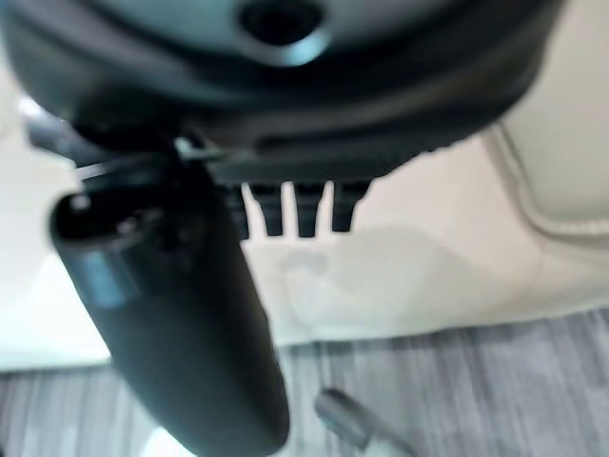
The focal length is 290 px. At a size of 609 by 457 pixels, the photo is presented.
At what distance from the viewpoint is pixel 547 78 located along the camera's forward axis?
0.590 feet

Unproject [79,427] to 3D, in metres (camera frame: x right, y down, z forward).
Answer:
(-0.518, 0.441, 0.666)

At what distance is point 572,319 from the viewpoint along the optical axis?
0.520 metres

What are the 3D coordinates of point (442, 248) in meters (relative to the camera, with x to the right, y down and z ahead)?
(0.105, 0.008, 0.215)

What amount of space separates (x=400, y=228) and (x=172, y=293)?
0.189 metres

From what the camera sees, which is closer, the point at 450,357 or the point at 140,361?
the point at 140,361

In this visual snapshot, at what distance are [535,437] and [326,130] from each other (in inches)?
26.47

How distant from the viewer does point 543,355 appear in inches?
20.12

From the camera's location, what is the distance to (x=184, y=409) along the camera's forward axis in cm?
8.0

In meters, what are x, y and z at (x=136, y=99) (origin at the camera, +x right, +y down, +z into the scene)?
(-0.027, -0.022, 0.047)

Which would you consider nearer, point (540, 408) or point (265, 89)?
point (265, 89)

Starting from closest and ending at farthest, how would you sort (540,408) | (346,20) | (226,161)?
(346,20) → (226,161) → (540,408)

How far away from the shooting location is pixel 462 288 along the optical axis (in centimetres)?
22.3

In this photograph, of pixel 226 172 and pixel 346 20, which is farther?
pixel 226 172

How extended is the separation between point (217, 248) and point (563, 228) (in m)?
0.229

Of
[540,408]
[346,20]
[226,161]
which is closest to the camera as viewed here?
[346,20]

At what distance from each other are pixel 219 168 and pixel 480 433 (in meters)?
0.642

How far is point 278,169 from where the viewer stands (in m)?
0.068

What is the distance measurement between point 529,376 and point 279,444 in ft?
1.953

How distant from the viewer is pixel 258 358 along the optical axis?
8.4 cm

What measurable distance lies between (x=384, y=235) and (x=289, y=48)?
191 millimetres

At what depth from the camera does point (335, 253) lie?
226 millimetres

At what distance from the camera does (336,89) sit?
4.7cm
